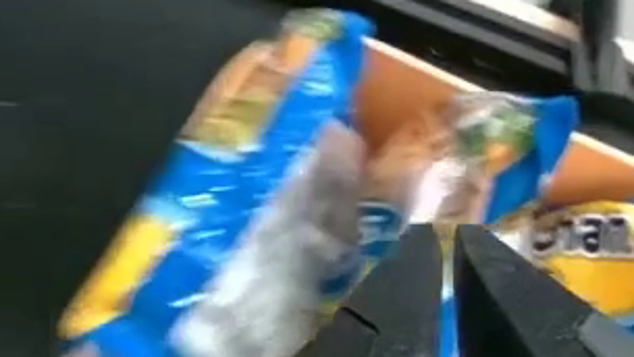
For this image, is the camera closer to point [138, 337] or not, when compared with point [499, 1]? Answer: Yes.
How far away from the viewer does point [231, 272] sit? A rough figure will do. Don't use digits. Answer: Six inches.
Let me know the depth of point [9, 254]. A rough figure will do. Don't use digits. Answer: Eleven inches.
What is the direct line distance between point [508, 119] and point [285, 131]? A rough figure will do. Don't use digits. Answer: Two inches.
